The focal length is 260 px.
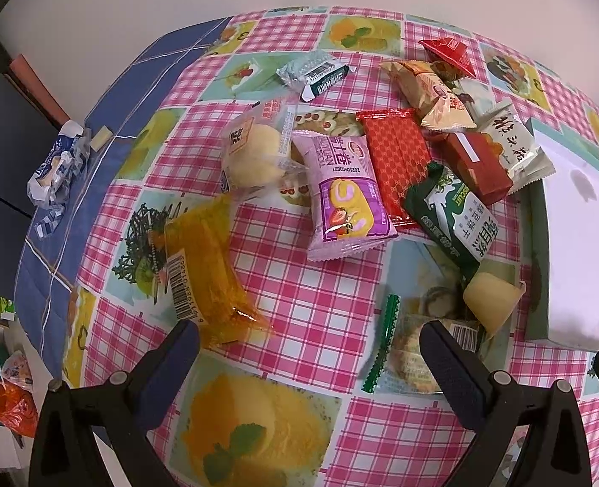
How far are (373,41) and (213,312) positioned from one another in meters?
0.379

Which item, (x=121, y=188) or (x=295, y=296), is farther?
(x=121, y=188)

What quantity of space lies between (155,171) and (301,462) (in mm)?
299

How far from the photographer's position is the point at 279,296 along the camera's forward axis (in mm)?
184

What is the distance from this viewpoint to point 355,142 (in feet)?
0.614

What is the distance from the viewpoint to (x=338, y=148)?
0.180 meters

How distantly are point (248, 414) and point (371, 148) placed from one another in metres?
0.227

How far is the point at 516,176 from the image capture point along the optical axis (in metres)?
0.166

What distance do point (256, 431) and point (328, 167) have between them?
19.2cm

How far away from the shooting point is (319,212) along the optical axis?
0.164 m

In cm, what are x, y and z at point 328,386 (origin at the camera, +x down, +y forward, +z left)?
(9.7, 15.7, -1.9)

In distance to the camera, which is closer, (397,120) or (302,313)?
(302,313)

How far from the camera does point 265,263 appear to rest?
0.194 metres

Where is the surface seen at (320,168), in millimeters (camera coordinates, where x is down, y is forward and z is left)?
(-51, 173, -14)

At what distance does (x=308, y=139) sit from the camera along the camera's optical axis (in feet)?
0.616

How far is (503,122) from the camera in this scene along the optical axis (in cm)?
17.0

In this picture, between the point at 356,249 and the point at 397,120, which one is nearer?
the point at 356,249

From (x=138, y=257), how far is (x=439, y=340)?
0.798ft

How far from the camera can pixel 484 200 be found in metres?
0.168

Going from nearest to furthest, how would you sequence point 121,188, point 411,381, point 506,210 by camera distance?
point 411,381
point 506,210
point 121,188

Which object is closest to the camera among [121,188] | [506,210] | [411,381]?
[411,381]

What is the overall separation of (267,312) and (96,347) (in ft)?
0.615

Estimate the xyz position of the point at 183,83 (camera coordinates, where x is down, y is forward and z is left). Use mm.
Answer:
(-231, 299, 169)
